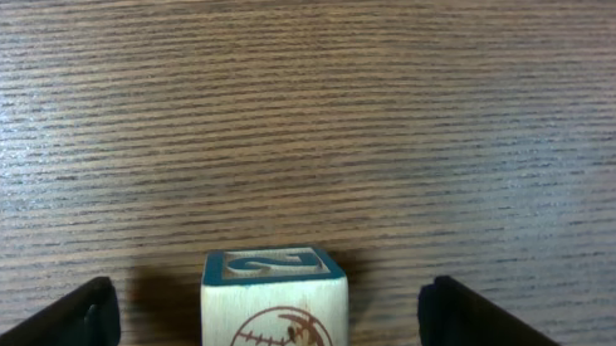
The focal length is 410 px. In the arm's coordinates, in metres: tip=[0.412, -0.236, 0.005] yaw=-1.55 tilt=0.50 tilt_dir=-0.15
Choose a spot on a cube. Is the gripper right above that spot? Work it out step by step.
Cube: pixel (275, 323)
Going straight down, the gripper lands at: (272, 299)
Gap right in the image ≈ 0.000 m
Gap up in the image ≈ 0.001 m
Image right, in the arm's axes = (cos(yaw), sin(yaw)) = (cos(-1.55), sin(-1.55)) = (0.021, -1.000)
Image up, in the arm's axes = (-sin(yaw), cos(yaw)) = (1.000, 0.021)
Move = gap right · image right + gap up · image up = 0.000 · (0.021, -1.000) + 0.001 · (1.000, 0.021) = (0.001, 0.000) m
Target = tip + move = (0.412, -0.236) + (0.001, 0.000) = (0.413, -0.236) m
Length of the move = √(0.001² + 0.000²) = 0.001 m
Lined up (within 0.02 m)? 0.001 < 0.02, so yes
